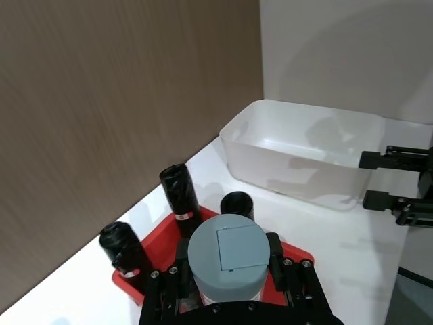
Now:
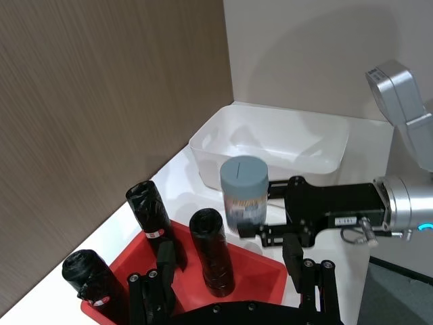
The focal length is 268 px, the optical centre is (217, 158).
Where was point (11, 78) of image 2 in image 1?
[63, 61]
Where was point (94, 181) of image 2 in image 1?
[128, 164]
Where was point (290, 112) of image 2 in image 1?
[322, 108]
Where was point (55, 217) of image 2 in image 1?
[91, 194]
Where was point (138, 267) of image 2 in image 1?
[165, 247]
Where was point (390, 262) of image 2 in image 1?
[421, 274]
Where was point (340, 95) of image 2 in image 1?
[376, 94]
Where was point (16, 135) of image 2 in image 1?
[63, 114]
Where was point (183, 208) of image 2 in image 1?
[210, 196]
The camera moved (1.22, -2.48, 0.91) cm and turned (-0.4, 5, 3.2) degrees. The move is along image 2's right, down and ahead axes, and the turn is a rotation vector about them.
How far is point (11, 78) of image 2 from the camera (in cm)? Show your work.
In image 1: (63, 61)
Lens distortion: small
With the camera's turn undone = (63, 61) rotated by (0.4, -5, -3.2) degrees = (24, 63)
Parallax in y = 63 - 78 = -15 px
Pixels from centre = 63 - 158 = -95 px
Depth = (focal length · move down - pixels from centre · move ahead) / parallax = (268 · (-2.48) - (-95) · 0.91) / (-15) = (-664.64 - (-86.45)) / (-15) = -578.19 / (-15) = 38.5 cm
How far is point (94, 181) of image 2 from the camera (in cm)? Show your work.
In image 1: (128, 164)
Lens distortion: small
With the camera's turn undone = (128, 164) rotated by (0.4, -5, -3.2) degrees = (102, 168)
Parallax in y = 168 - 181 = -13 px
Pixels from centre = 168 - 158 = 10 px
Depth = (focal length · move down - pixels from centre · move ahead) / parallax = (268 · (-2.48) - 10 · 0.91) / (-13) = (-664.64 - 9.1) / (-13) = -673.74 / (-13) = 51.8 cm
